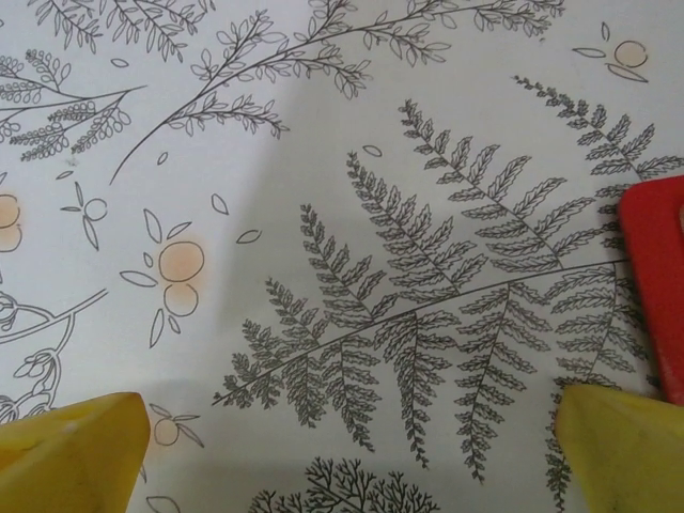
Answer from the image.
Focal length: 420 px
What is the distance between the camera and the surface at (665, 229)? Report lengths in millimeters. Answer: 89 millimeters
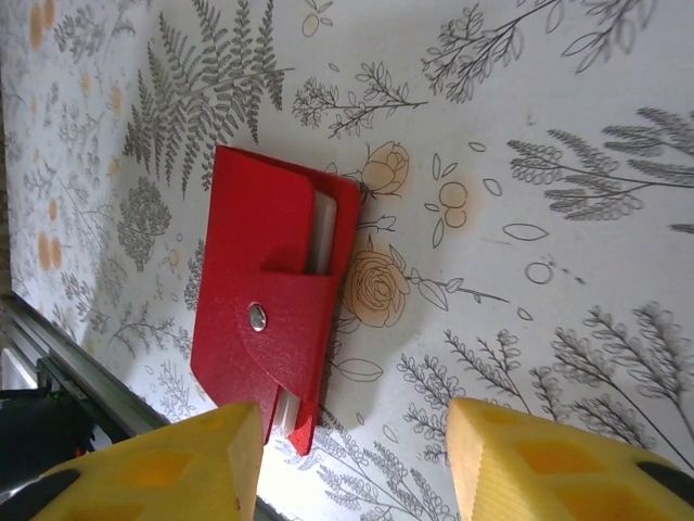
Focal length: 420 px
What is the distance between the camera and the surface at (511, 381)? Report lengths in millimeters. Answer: 115 millimeters
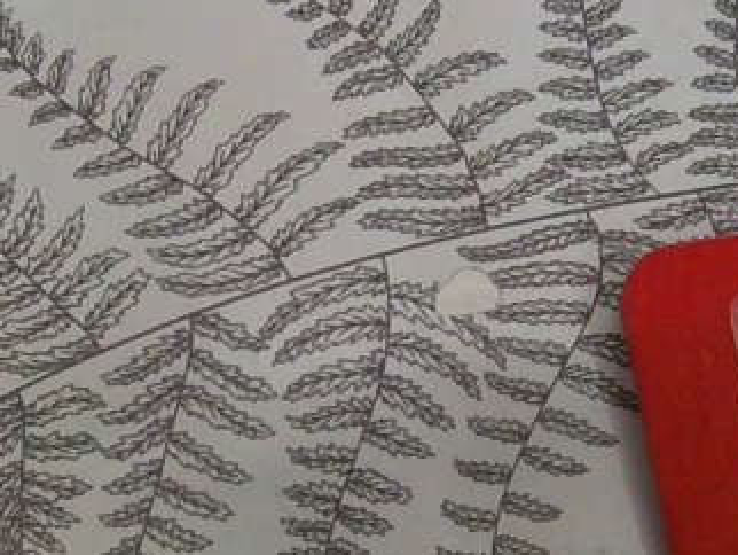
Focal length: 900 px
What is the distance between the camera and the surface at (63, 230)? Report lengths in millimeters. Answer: 112 millimeters
